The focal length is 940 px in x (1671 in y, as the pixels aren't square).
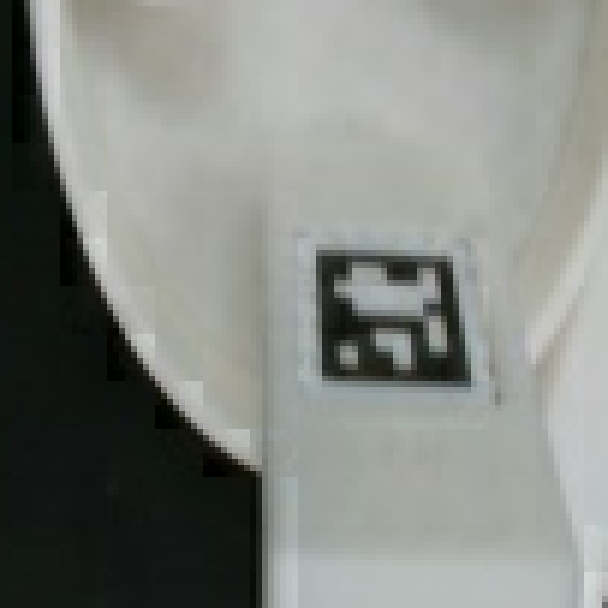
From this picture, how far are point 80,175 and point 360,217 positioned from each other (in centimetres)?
4.6

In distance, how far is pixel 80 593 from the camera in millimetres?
200

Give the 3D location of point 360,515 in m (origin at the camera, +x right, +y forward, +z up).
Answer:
(0.006, 0.107, -0.014)

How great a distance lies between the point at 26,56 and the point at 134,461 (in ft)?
0.164

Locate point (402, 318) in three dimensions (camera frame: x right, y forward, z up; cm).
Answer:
(1.3, 12.9, -0.1)

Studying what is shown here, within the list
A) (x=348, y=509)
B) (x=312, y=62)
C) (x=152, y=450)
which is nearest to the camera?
(x=348, y=509)

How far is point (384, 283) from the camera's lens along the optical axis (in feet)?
0.436

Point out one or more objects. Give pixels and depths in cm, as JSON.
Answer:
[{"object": "leg", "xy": [408, 539], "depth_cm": 10.5}, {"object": "seat", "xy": [318, 32], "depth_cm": 17.1}]

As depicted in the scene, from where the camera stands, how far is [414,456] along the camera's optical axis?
11.3cm

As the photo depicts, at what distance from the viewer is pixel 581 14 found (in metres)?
0.171

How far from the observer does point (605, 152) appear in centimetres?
15.9

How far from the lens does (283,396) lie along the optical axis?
0.387 ft

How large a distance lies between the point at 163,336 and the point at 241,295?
0.019 meters

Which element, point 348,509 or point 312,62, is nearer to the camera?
point 348,509

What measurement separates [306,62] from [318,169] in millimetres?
19

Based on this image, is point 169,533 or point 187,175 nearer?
point 187,175

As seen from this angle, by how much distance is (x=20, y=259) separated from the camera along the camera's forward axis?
0.188 metres

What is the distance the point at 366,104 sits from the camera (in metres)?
0.173
